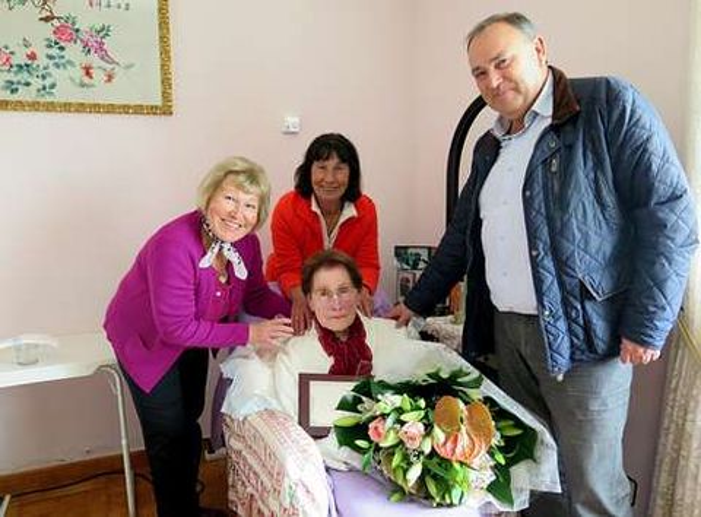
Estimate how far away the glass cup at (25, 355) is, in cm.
181.8
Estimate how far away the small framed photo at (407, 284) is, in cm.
248.8
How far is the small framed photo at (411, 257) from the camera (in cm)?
249.4
